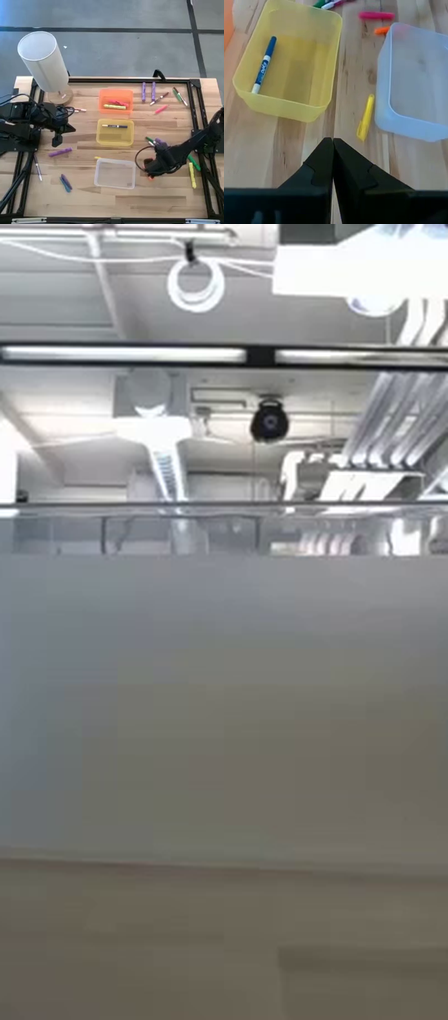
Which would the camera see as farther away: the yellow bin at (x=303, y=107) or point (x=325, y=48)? point (x=325, y=48)
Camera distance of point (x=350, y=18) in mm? 440 millimeters
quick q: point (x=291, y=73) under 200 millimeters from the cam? no
